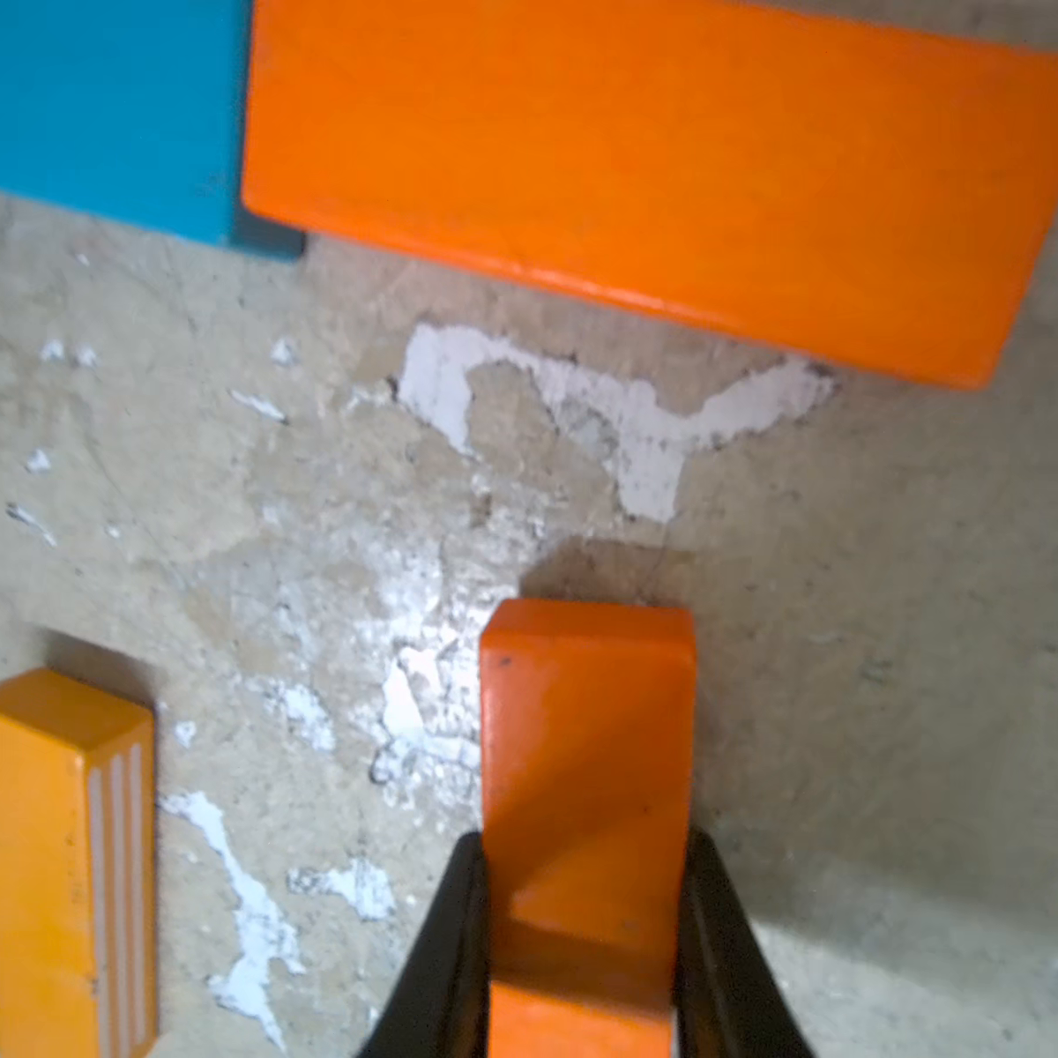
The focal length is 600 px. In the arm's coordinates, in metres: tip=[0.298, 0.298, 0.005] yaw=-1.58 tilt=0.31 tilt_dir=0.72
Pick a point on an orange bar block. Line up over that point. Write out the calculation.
Orange bar block: at (56, 740)
Where the gripper would land: (581, 865)
Error right in the image ≈ -0.093 m
Error up in the image ≈ 0.012 m
Image right, in the arm's axes = (cos(yaw), sin(yaw)) = (cos(-1.58), sin(-1.58)) = (-0.009, -1.000)
Image up, in the arm's axes = (-sin(yaw), cos(yaw)) = (1.000, -0.009)
Move = error right × image right + error up × image up = -0.093 × (-0.009, -1.000) + 0.012 × (1.000, -0.009) = (0.013, 0.093) m
New position = tip + move = (0.298, 0.298) + (0.013, 0.093) = (0.311, 0.391) m
Length of the move = √(0.013² + 0.093²) = 0.094 m
Lined up to begin with (within 0.02 m)? 0.094 ≥ 0.02, so no
